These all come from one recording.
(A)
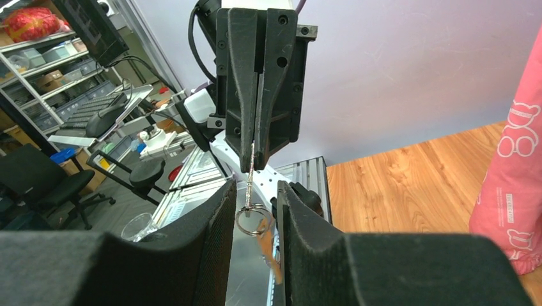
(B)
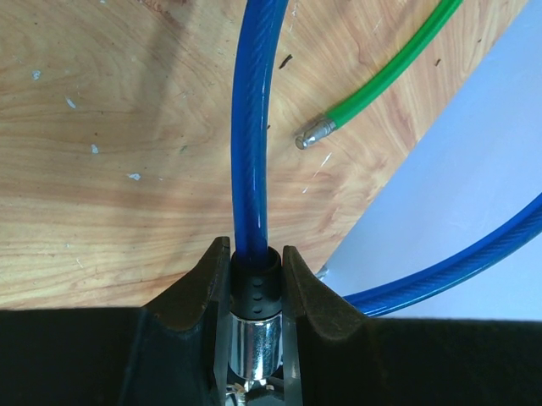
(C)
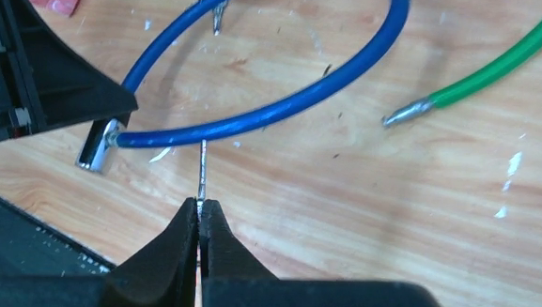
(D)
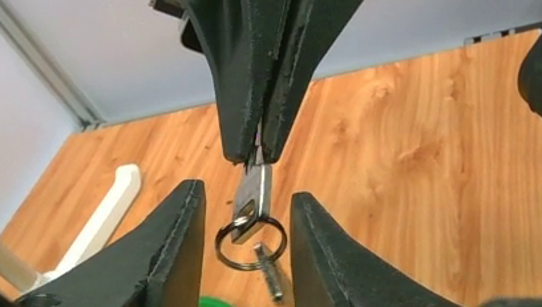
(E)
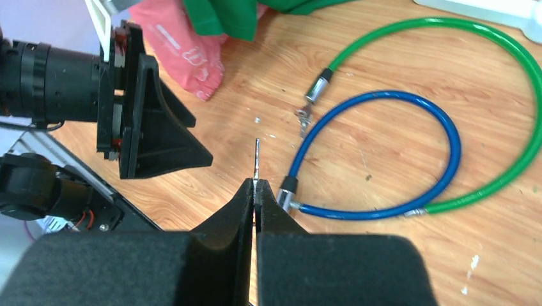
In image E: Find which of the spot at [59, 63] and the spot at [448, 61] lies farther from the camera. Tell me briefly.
The spot at [448, 61] is further.
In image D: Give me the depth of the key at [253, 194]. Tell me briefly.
I'd say 0.14 m.
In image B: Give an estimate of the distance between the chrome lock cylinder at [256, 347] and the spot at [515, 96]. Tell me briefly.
Looks like 0.61 m.
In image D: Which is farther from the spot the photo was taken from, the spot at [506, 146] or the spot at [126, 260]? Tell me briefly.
Looks like the spot at [506, 146].
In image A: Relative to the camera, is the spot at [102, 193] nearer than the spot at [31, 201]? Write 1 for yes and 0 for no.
0
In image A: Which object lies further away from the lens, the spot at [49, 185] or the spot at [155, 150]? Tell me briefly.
That would be the spot at [49, 185].
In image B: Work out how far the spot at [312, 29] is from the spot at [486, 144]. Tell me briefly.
Best guess: 0.51 m.
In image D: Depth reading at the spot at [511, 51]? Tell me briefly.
Its depth is about 0.58 m.
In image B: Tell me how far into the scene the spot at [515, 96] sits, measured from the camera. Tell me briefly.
Around 0.57 m.
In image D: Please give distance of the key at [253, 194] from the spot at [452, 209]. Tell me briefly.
Around 0.37 m, point to point.
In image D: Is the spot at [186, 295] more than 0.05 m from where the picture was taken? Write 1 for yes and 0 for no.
1
